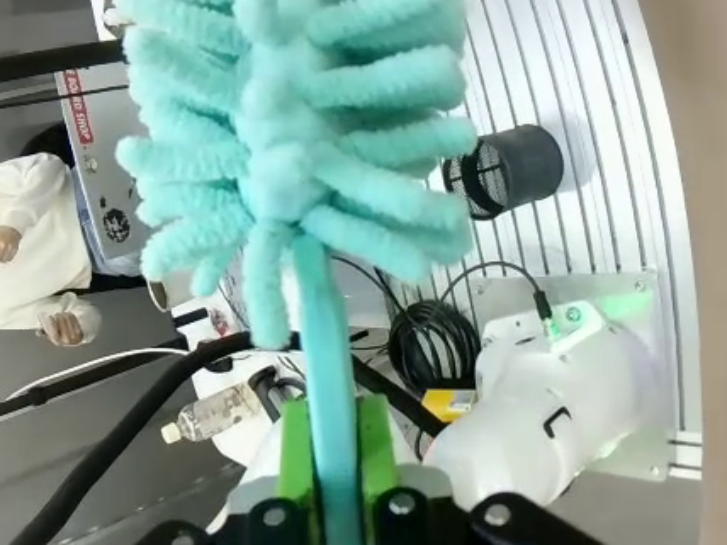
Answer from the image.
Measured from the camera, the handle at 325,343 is 11.4 centimeters away.
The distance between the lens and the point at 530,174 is 58.8 centimeters.
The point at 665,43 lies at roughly 36.0 centimeters from the camera.
